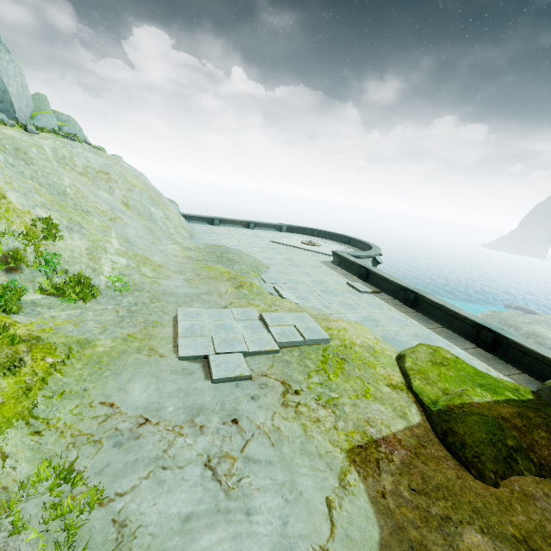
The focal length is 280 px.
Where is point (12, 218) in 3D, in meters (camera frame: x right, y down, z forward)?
(-7.68, -1.67, 8.05)

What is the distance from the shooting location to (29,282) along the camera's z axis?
750 centimetres

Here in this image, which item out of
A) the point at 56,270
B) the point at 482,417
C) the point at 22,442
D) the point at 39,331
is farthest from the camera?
the point at 56,270

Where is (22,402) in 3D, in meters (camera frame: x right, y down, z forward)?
(-3.86, 1.94, 4.21)

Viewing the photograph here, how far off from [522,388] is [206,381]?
7790 mm

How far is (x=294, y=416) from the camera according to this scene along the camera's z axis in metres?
5.09

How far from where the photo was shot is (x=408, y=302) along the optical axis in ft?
44.0

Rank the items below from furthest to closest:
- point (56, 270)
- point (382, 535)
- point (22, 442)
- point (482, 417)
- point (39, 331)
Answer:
point (56, 270)
point (39, 331)
point (482, 417)
point (22, 442)
point (382, 535)

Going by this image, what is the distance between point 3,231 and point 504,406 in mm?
13204

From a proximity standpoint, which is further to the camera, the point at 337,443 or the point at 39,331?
the point at 39,331

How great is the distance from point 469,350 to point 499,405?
4.79 metres

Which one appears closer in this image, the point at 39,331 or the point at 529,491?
the point at 529,491

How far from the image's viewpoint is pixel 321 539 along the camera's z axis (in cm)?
332

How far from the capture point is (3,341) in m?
4.86

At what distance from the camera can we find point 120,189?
682 inches

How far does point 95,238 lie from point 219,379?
8.23 metres

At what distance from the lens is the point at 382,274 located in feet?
50.3

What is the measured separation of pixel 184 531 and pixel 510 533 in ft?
14.0

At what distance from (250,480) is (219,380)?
80.7 inches

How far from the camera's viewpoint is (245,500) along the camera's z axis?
142 inches

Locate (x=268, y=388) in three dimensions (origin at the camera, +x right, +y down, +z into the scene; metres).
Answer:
(-0.15, 2.34, 5.69)

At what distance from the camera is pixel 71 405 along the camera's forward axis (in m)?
4.58

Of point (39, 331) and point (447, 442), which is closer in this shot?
point (447, 442)
